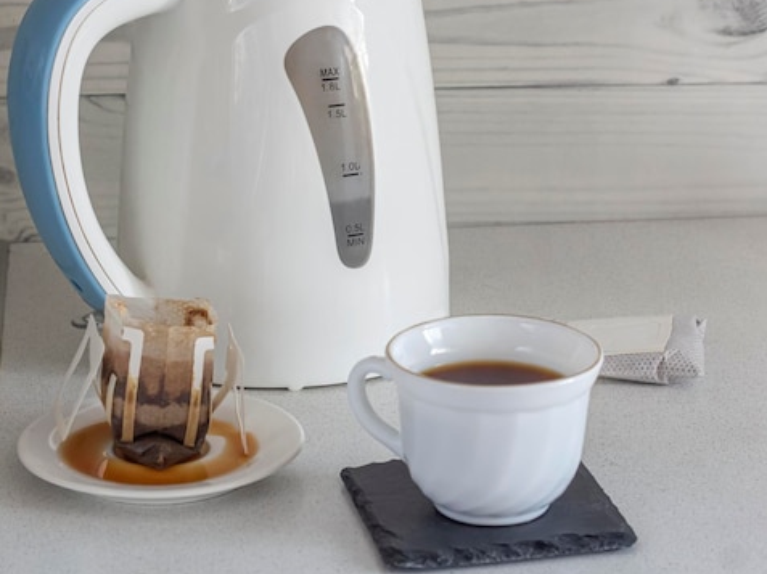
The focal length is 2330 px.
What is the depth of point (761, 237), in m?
1.420
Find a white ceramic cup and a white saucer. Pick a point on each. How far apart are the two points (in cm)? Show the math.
White ceramic cup: pixel (486, 422), depth ≈ 93.9 cm
White saucer: pixel (256, 468), depth ≈ 100.0 cm
Offset across the image ≈ 10.2 cm
Depth offset = 100.0 - 93.9 = 6.1 cm
Straight-line distance = √(offset across the image² + depth offset²) = √(10.2² + 6.1²) = 11.9 cm
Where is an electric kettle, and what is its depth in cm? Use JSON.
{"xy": [250, 127], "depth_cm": 109.3}
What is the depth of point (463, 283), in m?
1.307
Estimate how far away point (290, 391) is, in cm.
112.6
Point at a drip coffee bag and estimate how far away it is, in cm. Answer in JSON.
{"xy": [158, 377], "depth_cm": 99.6}
